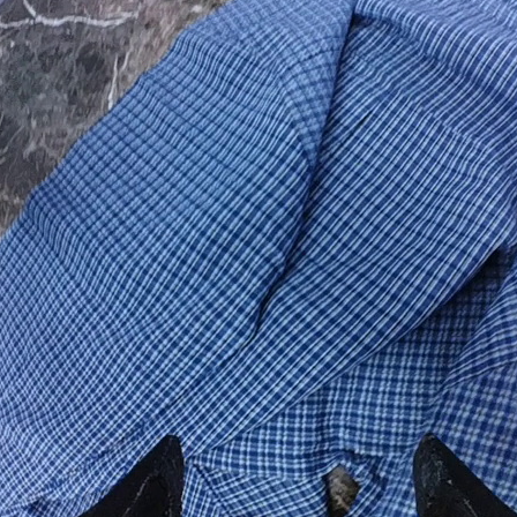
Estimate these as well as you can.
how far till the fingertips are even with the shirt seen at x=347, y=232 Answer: 136 millimeters ahead.
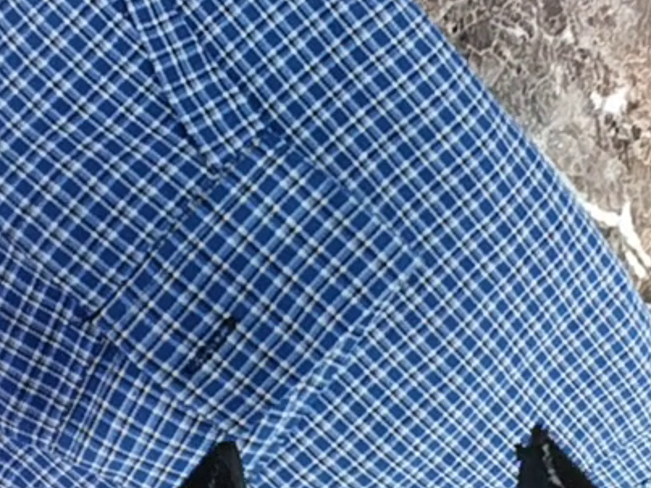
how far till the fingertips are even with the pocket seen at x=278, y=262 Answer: 51 millimeters ahead.
